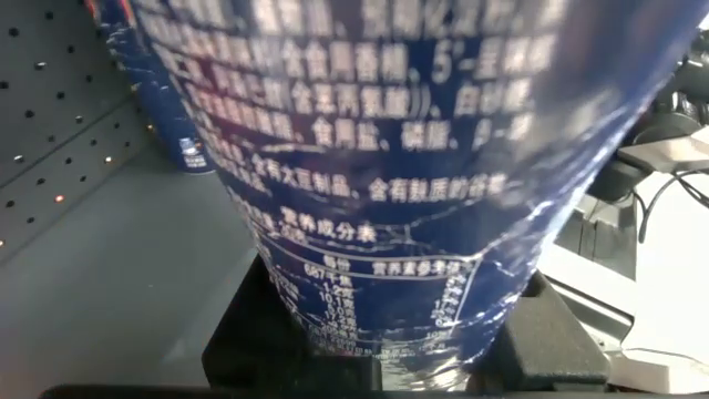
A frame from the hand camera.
Of the surface at [510, 87] and the surface at [78, 265], the one farther from the camera is the surface at [78, 265].
The depth of the surface at [73, 114] minus the depth of the surface at [411, 294] comes out to 22.5 cm.
The held can at [377, 166] sits 3.9 cm from the camera.
From where the picture was taken, the surface at [156, 221] is about 31.9 cm away.
Of the surface at [577, 345] and the surface at [367, 252], the more distant from the viewpoint is the surface at [577, 345].
Going straight from the held can at [377, 166] to the surface at [78, 265] covers 33.8 cm.
